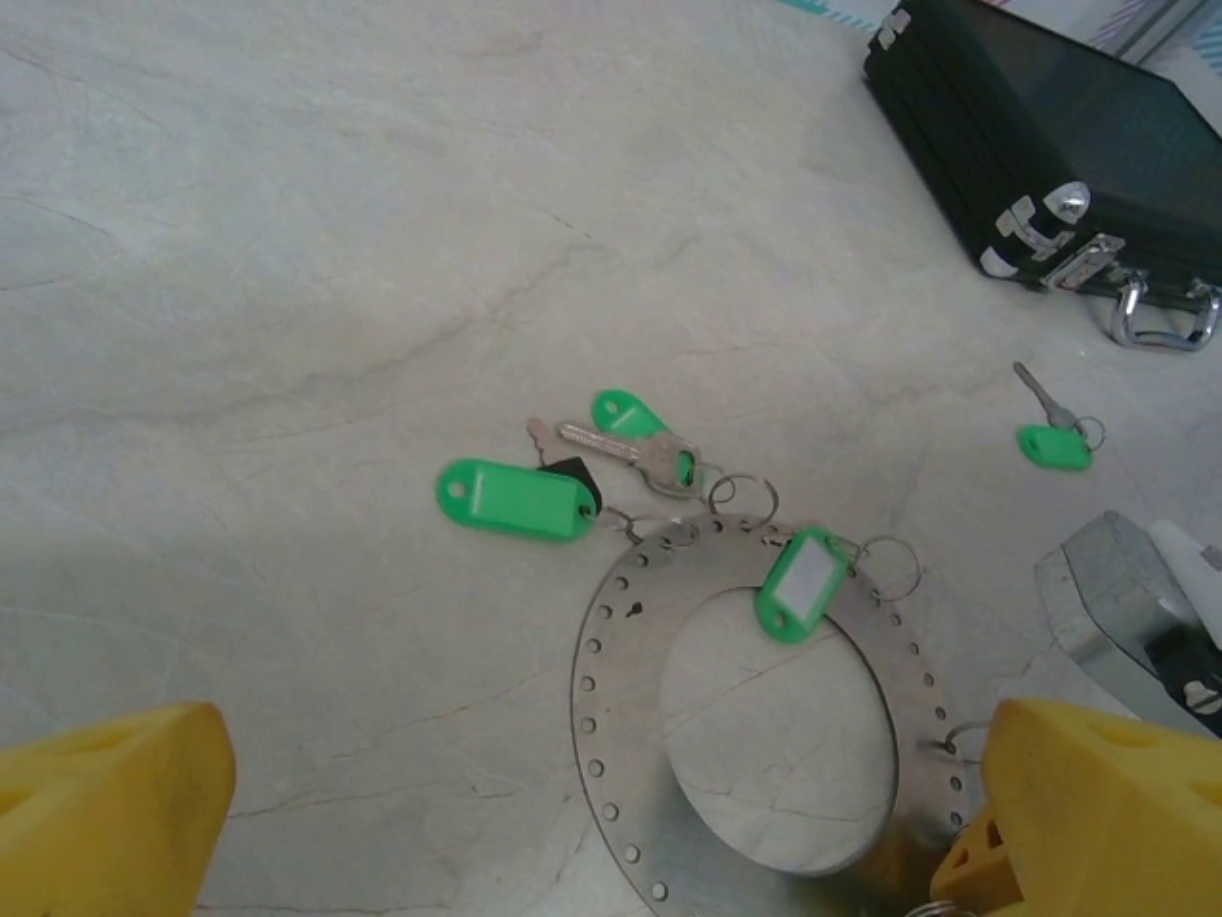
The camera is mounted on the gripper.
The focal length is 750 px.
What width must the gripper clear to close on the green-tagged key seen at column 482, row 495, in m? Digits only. 0.021
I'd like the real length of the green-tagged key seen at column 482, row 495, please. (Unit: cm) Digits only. 5.1
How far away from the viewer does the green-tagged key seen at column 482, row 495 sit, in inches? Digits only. 8.8
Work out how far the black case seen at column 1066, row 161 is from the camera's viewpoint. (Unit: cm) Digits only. 40.0
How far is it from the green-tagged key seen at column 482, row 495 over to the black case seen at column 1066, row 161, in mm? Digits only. 378
